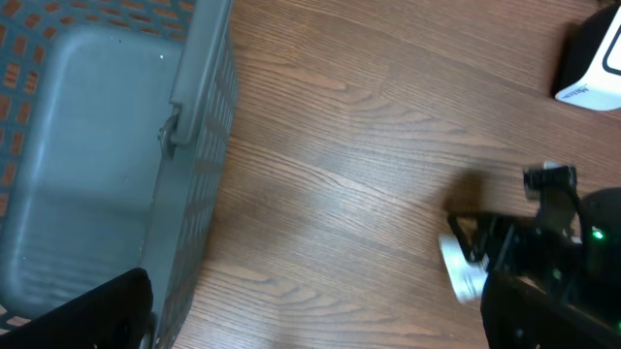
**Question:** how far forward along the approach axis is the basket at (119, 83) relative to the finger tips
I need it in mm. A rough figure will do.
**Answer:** 344 millimetres

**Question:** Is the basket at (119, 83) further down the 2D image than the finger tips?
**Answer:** no

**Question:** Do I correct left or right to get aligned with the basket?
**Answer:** left

